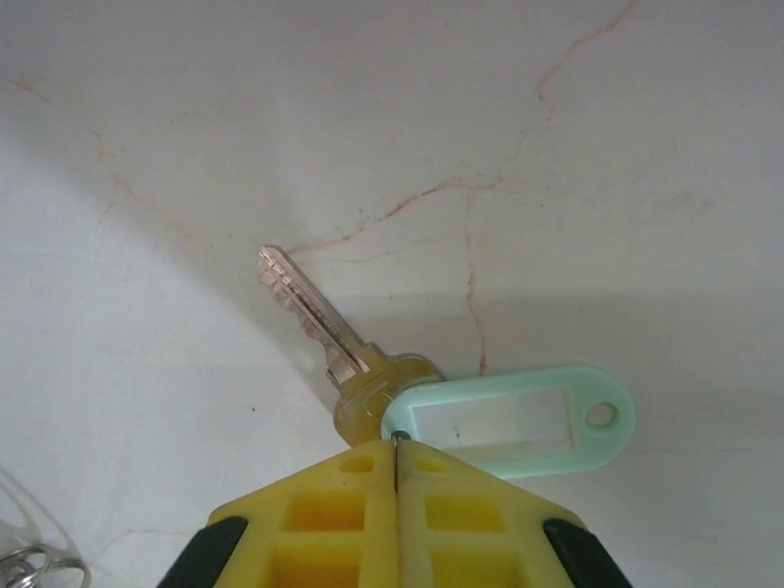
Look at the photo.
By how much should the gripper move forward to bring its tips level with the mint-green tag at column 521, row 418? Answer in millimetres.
5 millimetres.
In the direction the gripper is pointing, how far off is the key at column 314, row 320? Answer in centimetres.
1.6 centimetres.
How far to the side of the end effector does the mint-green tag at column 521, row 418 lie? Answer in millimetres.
Right 25 millimetres.
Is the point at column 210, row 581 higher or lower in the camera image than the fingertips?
Lower.
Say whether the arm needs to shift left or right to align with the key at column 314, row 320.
Left.
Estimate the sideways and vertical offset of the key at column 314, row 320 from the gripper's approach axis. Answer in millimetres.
Left 17 millimetres, up 24 millimetres.
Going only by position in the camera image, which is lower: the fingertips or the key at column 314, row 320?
The fingertips.
